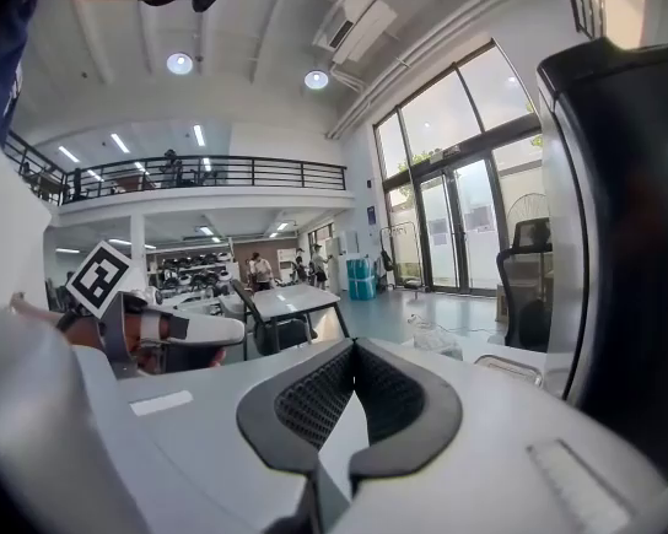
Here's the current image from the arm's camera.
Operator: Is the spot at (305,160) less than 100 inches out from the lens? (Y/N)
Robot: N
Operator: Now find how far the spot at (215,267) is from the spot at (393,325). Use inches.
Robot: I get 152.3 inches.
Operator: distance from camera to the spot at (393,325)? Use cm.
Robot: Roughly 242.5 centimeters from the viewpoint.
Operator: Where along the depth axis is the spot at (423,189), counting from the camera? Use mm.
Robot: Maybe 3316 millimeters.
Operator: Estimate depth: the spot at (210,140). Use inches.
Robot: The depth is 176.3 inches.
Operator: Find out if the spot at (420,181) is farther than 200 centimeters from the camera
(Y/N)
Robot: Y
